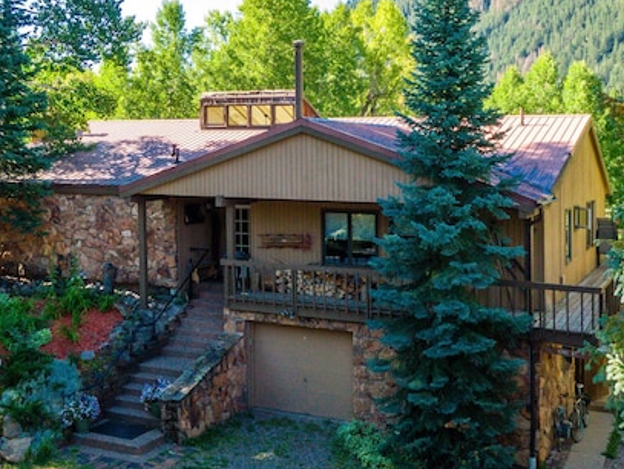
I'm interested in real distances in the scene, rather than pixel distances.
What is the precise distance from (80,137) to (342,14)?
765 inches

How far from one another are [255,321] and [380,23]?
83.1ft

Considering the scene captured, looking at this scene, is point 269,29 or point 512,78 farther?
point 512,78

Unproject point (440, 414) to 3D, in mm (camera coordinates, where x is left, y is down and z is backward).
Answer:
(-2058, 2872, -10678)

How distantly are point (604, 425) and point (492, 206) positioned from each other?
639 cm

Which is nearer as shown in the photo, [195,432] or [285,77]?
[195,432]

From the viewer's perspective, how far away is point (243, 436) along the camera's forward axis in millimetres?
12798

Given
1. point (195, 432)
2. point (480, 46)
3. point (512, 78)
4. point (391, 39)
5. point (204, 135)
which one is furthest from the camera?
point (512, 78)

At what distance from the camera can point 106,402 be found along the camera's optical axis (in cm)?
1337

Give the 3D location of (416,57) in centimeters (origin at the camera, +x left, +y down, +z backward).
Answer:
(-168, -285, -1084)

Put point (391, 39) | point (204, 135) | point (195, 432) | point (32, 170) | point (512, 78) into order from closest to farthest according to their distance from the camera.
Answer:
point (195, 432) → point (32, 170) → point (204, 135) → point (391, 39) → point (512, 78)

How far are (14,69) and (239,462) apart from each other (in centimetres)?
1021

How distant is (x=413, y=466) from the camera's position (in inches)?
427

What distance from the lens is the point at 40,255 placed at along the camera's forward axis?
707 inches

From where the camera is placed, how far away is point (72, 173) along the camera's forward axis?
58.9 ft

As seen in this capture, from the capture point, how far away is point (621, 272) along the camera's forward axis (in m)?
7.15

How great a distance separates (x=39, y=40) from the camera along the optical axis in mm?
21648

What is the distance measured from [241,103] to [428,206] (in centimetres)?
1069

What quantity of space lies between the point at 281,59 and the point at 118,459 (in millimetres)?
21093

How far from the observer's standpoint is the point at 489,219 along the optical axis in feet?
38.8

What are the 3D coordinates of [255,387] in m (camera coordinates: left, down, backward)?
(1.17, 3.19, -14.22)

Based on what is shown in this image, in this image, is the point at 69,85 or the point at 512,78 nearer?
the point at 69,85

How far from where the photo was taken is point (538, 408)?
11.4 meters
